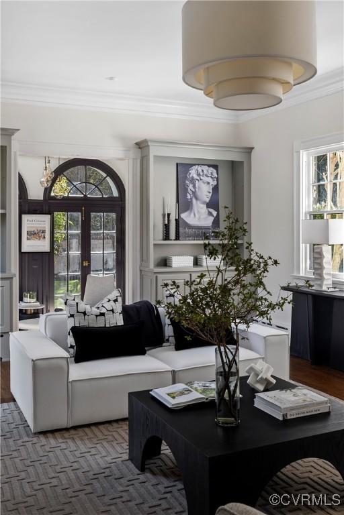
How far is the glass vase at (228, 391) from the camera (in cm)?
246.9
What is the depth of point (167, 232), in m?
6.44
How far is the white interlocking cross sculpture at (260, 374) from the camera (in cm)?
298.4
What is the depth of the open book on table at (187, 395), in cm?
283.0
